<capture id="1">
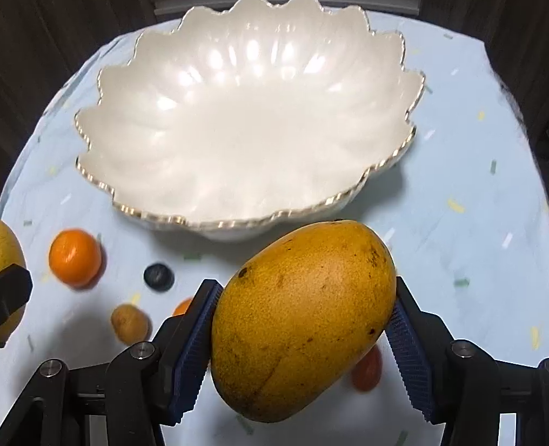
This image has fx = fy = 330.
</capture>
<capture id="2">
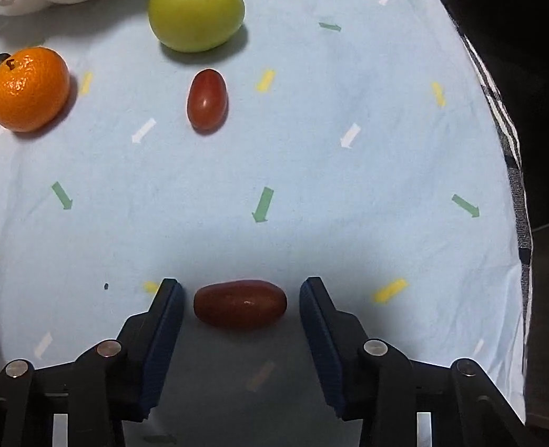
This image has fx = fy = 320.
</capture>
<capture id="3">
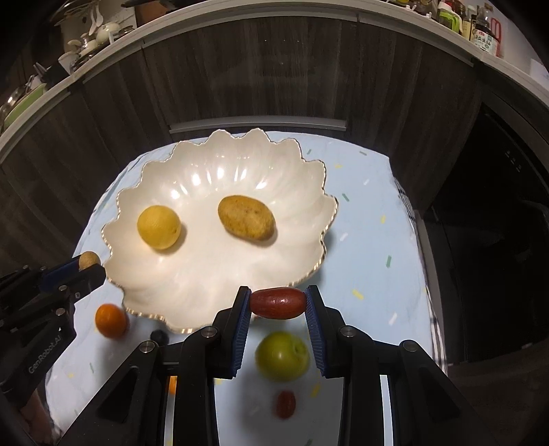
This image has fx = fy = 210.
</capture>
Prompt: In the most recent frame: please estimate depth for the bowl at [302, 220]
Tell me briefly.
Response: Looks like 245 mm.

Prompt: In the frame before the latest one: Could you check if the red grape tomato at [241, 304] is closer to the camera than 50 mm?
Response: nope

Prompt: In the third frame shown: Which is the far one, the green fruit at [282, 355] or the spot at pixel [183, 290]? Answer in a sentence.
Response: The spot at pixel [183, 290] is farther.

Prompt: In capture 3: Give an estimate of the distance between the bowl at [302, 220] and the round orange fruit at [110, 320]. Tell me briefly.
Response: Straight line: 261 mm.

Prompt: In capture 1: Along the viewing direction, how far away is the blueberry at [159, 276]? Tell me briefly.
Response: Depth: 224 mm.

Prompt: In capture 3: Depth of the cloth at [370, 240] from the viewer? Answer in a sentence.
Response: I'd estimate 248 mm.

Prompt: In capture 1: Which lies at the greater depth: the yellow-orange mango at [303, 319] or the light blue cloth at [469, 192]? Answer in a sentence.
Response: I'd go with the light blue cloth.

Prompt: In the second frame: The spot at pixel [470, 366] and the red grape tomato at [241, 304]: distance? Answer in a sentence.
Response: They're about 78 mm apart.

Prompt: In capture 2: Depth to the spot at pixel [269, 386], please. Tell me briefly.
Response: 116 mm from the camera.

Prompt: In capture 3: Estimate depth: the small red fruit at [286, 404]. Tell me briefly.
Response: About 149 mm from the camera.

